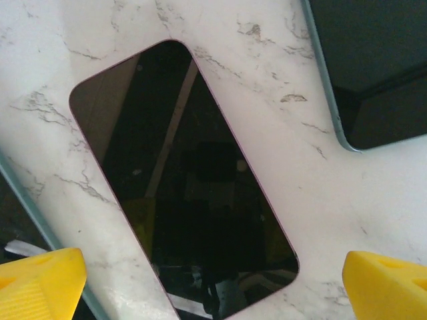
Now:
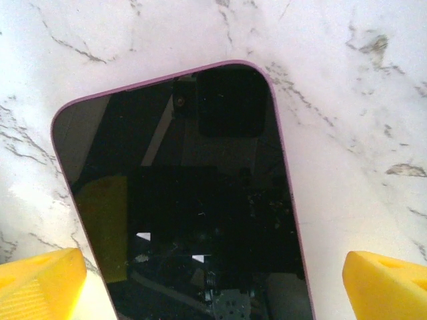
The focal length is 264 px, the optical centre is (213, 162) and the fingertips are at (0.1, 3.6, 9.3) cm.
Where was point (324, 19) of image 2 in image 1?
[222, 20]
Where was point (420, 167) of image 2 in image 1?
[301, 95]
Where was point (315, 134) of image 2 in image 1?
[231, 83]
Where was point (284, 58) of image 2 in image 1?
[203, 43]
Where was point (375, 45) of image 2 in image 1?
[254, 30]
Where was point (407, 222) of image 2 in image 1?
[303, 132]
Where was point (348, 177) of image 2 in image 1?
[258, 107]
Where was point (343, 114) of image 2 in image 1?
[245, 69]
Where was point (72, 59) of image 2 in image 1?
[81, 60]
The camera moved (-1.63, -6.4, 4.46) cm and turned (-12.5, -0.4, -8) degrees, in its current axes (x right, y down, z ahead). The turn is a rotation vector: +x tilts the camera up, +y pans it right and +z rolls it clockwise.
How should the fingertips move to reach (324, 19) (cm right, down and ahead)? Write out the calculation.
Same point in image 1: (222, 20)
Lens distortion: small
Without the rotation = (222, 20) rotated by (12.5, 0.4, 8) degrees = (253, -62)
Parallax in y = -62 - 19 = -81 px
Pixels from centre = -62 - 162 = -224 px
Depth = (focal length * move down - pixels from centre * move ahead) / parallax = (264 * (-6.4) - (-224) * 4.46) / (-81) = (-1689.6 - (-999.04)) / (-81) = -690.56 / (-81) = 8.5 cm
Right of the camera = (x - centre x) * depth / focal length = (324 - 213) * 8.5 / 264 = 3.6 cm
Down from the camera = (y - centre y) * depth / focal length = (19 - 162) * 8.5 / 264 = -4.6 cm
Offset = (right, down, depth) - fingertips = (3.6, -4.6, 8.5) - (0.1, 3.6, 9.3) = (3.5, -8.2, -0.8) cm
Would closing now pinch that exact spot? no
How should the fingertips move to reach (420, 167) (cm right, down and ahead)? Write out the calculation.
Same point in image 1: (301, 95)
Lens distortion: small
Without the rotation = (301, 95) rotated by (12.5, 0.4, 8) degrees = (324, 44)
Parallax in y = 44 - 167 = -123 px
Pixels from centre = 44 - 162 = -118 px
Depth = (focal length * move down - pixels from centre * move ahead) / parallax = (264 * (-6.4) - (-118) * 4.46) / (-123) = (-1689.6 - (-526.28)) / (-123) = -1163.32 / (-123) = 9.5 cm
Right of the camera = (x - centre x) * depth / focal length = (420 - 213) * 9.5 / 264 = 7.4 cm
Down from the camera = (y - centre y) * depth / focal length = (167 - 162) * 9.5 / 264 = 0.2 cm
Offset = (right, down, depth) - fingertips = (7.4, 0.2, 9.5) - (0.1, 3.6, 9.3) = (7.3, -3.4, 0.2) cm
Would closing now pinch that exact spot? no
